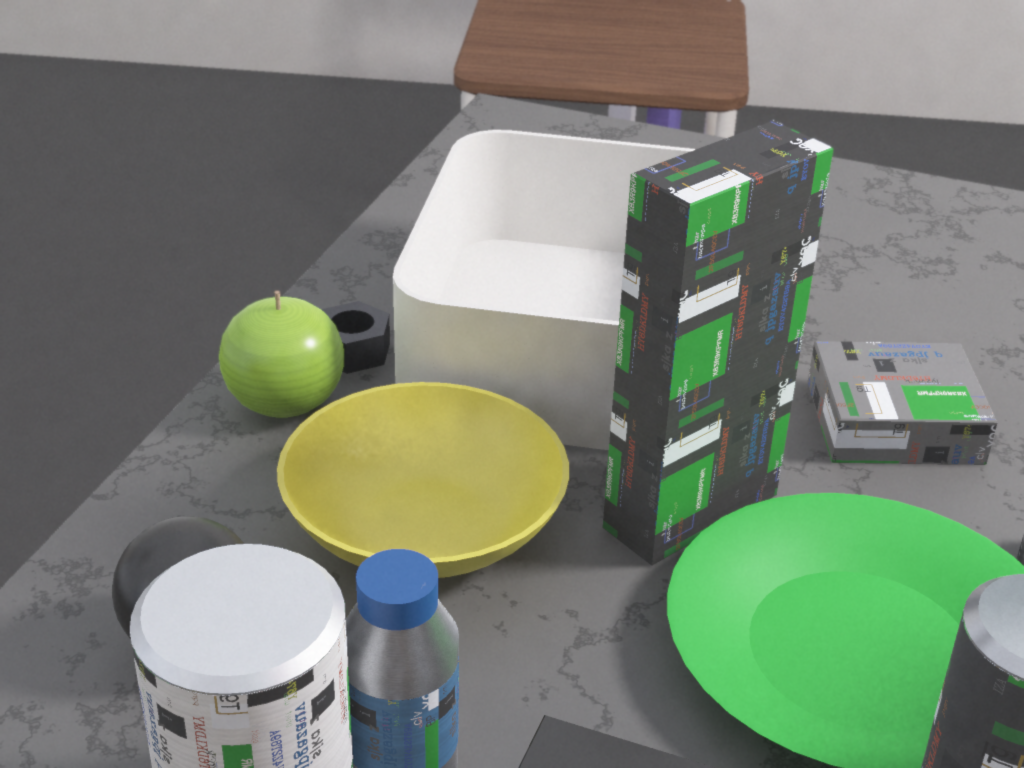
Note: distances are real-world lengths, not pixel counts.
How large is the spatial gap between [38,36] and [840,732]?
3118 millimetres

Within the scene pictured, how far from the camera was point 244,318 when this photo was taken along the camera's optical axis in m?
0.774

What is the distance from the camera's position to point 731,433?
70.0cm

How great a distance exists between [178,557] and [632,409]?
209mm

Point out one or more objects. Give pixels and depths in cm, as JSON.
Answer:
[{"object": "bottle", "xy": [402, 666], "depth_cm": 55.0}, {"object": "bowl", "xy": [424, 474], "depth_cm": 75.6}]

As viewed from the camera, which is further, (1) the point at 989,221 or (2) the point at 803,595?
(1) the point at 989,221

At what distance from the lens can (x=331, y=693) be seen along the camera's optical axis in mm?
524

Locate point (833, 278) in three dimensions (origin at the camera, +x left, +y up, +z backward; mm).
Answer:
(-199, 65, -933)

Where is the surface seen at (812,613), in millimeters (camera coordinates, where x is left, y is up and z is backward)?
(-136, -104, -681)

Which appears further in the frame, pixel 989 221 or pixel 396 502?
pixel 989 221

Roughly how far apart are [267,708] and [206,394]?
0.339 metres

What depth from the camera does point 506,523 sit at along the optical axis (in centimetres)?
72.3

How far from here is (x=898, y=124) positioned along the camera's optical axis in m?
3.198

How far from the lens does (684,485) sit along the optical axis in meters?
0.695

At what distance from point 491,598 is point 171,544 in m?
0.151

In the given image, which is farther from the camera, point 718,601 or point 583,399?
point 583,399

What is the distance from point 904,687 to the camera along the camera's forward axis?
2.115 feet

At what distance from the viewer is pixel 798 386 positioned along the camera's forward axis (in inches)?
32.89
